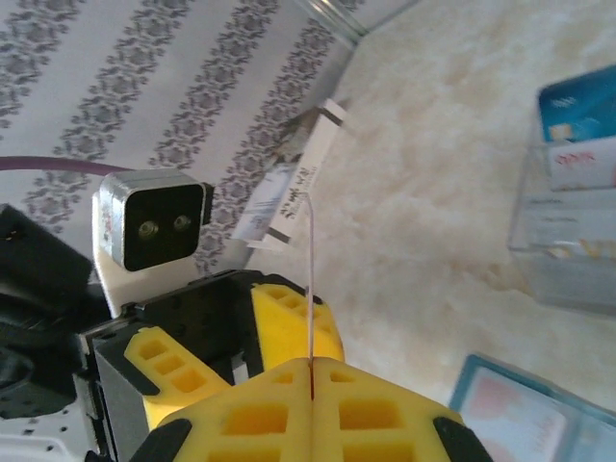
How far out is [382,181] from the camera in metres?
0.47

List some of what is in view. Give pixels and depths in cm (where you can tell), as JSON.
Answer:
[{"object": "clear box", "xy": [568, 265]}, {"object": "blue card", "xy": [577, 101], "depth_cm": 21.6}]

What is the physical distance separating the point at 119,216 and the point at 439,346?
0.24 meters

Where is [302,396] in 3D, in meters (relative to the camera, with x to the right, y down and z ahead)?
(-0.001, 0.030, 0.071)

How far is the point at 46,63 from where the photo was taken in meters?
0.60

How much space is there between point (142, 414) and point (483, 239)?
0.893ft

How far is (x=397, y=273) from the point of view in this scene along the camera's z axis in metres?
0.37

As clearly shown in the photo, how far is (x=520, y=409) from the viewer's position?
21.8cm

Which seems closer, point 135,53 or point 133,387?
point 133,387

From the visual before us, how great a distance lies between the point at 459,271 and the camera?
1.018 feet

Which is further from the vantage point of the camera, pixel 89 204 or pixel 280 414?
pixel 89 204

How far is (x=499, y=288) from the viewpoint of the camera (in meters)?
0.28

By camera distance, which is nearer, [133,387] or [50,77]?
[133,387]

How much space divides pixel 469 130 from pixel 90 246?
0.62 m

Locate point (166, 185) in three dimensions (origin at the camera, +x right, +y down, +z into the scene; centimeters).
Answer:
(-6.3, -2.2, 16.9)

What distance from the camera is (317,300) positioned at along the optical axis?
0.20 meters

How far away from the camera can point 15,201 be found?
23.79 inches

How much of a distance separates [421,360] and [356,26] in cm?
73.6
